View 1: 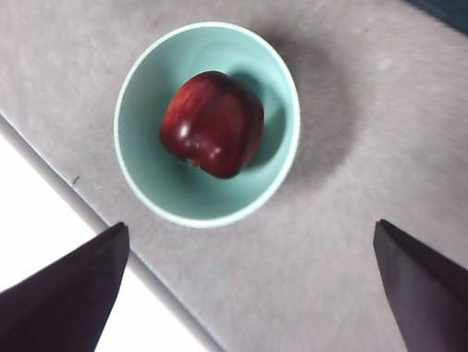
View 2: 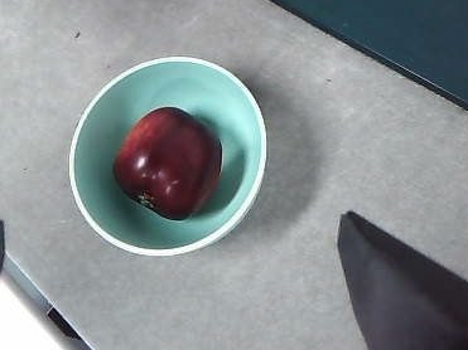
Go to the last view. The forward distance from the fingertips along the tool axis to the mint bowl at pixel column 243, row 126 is 9 inches.
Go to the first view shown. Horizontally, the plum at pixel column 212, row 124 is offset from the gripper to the left.
